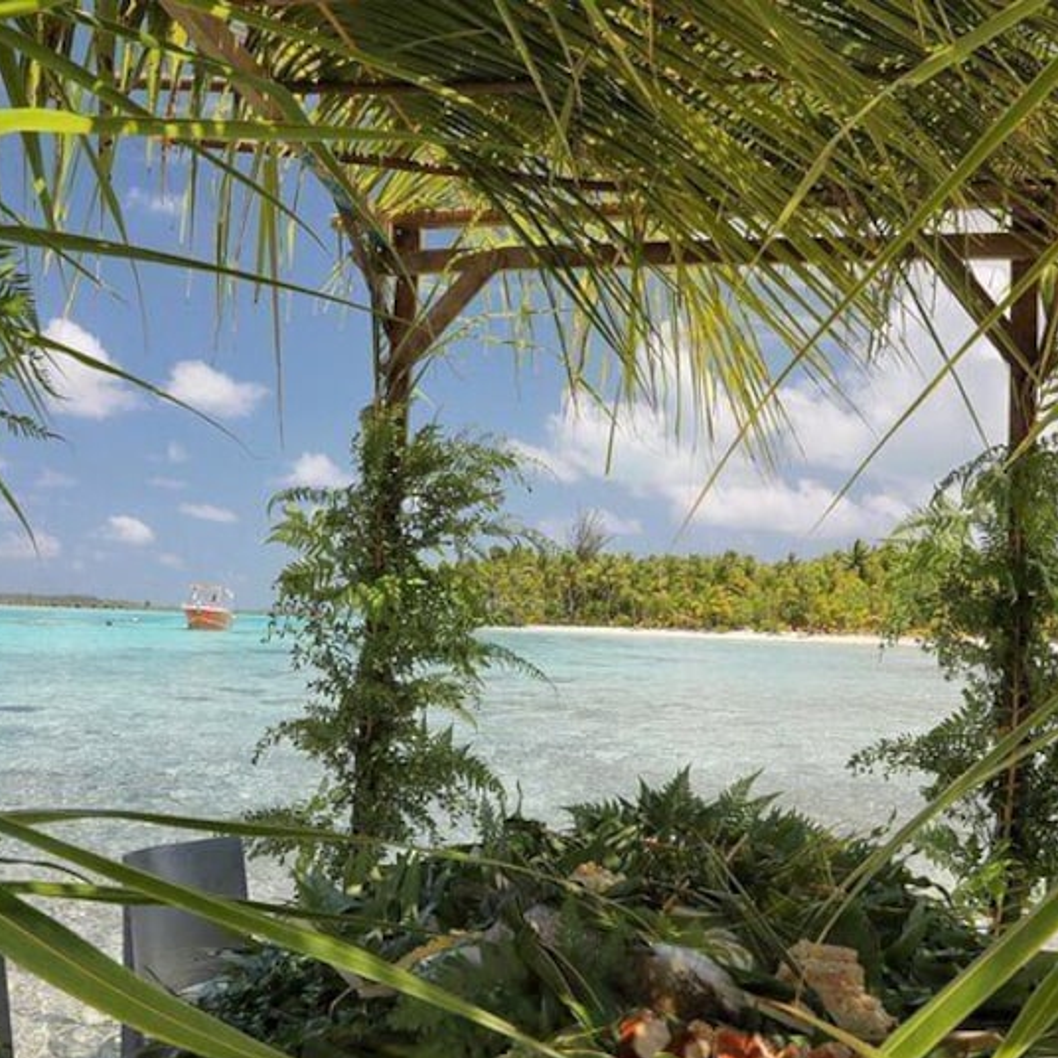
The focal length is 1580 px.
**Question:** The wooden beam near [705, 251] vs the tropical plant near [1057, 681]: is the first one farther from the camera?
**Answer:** no

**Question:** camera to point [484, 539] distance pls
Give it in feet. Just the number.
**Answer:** 15.8

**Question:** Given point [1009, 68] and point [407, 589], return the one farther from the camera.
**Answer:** point [407, 589]

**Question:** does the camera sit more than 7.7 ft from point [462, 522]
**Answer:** yes

